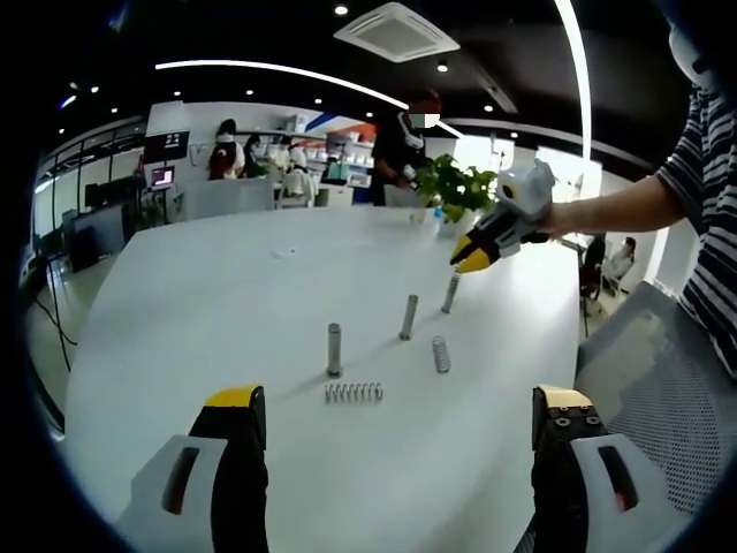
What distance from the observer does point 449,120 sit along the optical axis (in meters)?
3.966

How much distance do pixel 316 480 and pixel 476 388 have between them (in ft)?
0.604

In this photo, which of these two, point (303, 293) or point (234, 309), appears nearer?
point (234, 309)

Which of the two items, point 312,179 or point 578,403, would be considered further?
point 312,179

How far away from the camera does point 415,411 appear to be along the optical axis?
0.658 feet

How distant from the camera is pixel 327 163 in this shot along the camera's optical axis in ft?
12.514

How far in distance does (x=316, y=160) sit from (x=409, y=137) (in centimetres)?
339.4

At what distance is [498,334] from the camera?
339 millimetres

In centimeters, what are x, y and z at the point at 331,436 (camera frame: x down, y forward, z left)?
(12.2, 16.4, 4.6)

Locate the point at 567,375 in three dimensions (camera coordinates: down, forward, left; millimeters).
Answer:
(129, 257, -252)

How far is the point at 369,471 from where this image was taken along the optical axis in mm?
139

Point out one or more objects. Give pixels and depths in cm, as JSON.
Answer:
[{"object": "potted plant", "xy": [461, 186], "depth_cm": 83.7}, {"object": "spring", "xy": [449, 294], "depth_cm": 36.7}]

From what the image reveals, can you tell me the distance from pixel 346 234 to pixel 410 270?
0.310m

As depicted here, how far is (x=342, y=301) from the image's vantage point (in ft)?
1.201

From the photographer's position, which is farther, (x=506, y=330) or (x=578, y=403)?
(x=506, y=330)

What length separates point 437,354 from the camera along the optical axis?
11.01 inches

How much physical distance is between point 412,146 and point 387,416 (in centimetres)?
159.1

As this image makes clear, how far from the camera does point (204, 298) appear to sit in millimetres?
298
